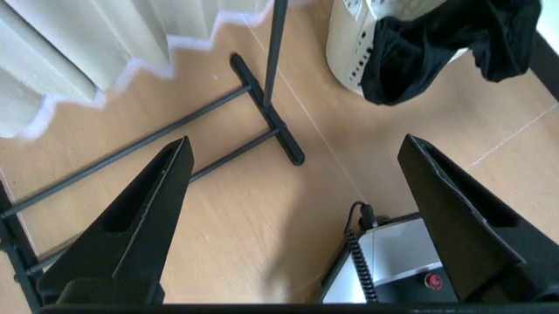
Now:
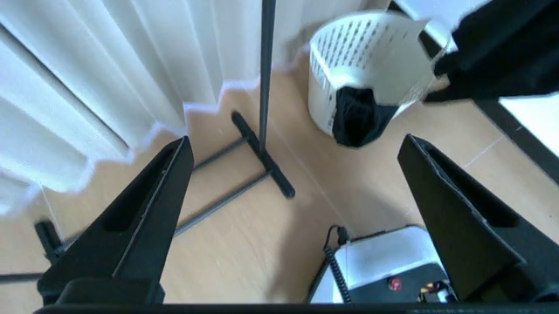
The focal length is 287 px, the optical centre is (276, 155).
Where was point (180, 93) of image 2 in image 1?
[164, 24]
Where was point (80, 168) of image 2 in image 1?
[34, 110]
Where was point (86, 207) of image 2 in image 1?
[44, 162]
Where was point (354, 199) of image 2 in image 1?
[375, 169]
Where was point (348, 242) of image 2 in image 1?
[375, 226]
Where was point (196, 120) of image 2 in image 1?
[183, 59]
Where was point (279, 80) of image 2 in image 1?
[290, 16]
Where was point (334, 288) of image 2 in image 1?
[355, 282]
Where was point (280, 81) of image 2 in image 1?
[292, 18]
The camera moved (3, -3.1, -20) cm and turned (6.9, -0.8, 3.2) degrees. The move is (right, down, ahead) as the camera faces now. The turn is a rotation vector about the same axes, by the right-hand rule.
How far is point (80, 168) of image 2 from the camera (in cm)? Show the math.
In image 1: (34, 110)
Lens distortion: small
With the camera's turn undone = (34, 110) rotated by (-6.9, 0.8, -3.2) degrees = (42, 158)
Disparity in x = 42 - 80 = -38 px
Pixels from centre = 42 - 276 = -234 px
Depth = (focal length * move right - pixels from centre * move ahead) / disparity = (287 * 3 - (-234) * (-20)) / (-38) = (861 - 4680) / (-38) = -3819 / (-38) = 100.5 cm
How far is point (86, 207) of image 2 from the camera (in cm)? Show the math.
In image 1: (44, 162)
Lens distortion: small
With the camera's turn undone = (44, 162) rotated by (-6.9, 0.8, -3.2) degrees = (49, 209)
Disparity in x = 49 - 86 = -37 px
Pixels from centre = 49 - 276 = -227 px
Depth = (focal length * move right - pixels from centre * move ahead) / disparity = (287 * 3 - (-227) * (-20)) / (-37) = (861 - 4540) / (-37) = -3679 / (-37) = 99.4 cm
